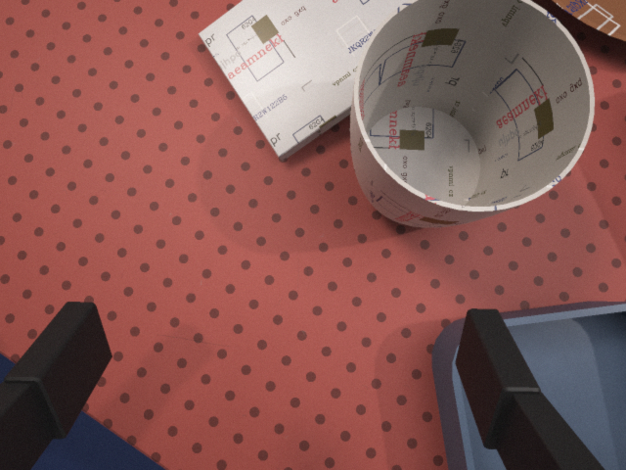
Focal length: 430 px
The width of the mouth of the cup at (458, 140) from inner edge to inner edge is 79mm.
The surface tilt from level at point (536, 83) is 87°.
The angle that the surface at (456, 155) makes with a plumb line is 90°.
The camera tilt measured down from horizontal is 82°.
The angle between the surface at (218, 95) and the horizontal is 0°.
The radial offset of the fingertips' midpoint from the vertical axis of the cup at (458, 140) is 100mm.
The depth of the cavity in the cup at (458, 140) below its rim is 80mm.
